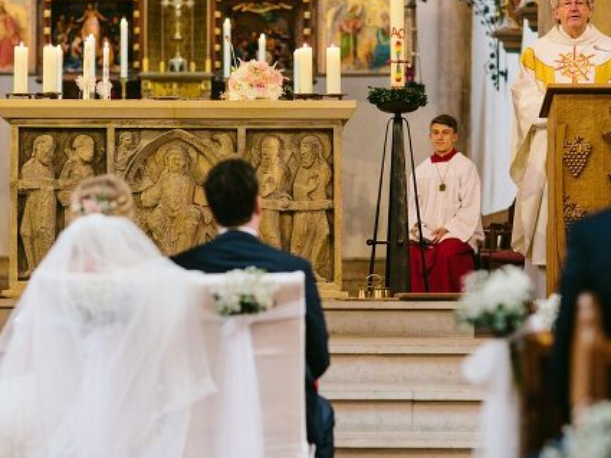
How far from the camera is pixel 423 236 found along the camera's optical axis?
12.0 m

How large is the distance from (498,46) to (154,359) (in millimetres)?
11836

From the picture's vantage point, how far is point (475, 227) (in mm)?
12354

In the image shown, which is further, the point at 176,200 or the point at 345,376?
the point at 176,200

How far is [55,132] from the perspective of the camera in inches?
425

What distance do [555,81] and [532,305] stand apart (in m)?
5.07

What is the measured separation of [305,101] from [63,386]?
527cm

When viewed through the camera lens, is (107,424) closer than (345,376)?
Yes

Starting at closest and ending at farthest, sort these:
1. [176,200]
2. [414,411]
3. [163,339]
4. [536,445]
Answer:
1. [536,445]
2. [163,339]
3. [414,411]
4. [176,200]

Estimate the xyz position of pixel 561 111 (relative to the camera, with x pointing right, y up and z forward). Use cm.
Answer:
(121, 56, 855)

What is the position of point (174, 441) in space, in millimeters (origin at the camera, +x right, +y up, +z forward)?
(-420, -683, 5796)

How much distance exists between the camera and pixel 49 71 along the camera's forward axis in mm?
10948

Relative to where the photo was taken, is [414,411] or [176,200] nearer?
[414,411]

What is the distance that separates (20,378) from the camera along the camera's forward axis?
6.00 meters

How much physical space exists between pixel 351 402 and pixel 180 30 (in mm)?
9609

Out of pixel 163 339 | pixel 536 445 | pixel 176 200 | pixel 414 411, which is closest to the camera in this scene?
pixel 536 445

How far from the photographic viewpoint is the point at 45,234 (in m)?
10.7

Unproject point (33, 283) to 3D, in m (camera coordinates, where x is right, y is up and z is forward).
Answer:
(-0.88, -0.18, 5.83)

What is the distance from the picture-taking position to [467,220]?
12.3 metres

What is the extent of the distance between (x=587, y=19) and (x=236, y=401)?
4800 mm

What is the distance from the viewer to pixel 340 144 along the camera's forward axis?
35.6 ft

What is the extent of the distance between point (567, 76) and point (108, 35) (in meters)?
8.55

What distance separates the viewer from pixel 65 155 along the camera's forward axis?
1081 centimetres
